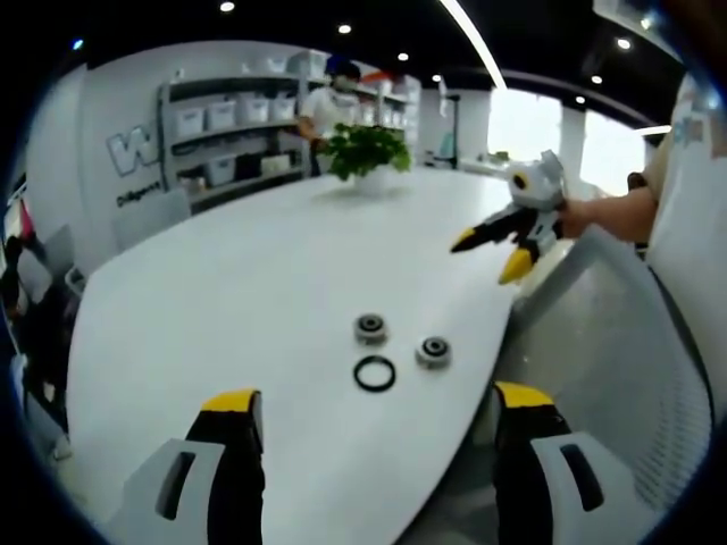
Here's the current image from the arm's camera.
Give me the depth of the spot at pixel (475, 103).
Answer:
378 cm from the camera.
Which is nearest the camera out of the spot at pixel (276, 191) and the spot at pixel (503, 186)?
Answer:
That's the spot at pixel (276, 191).
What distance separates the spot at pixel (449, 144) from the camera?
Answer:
Maybe 180 cm.
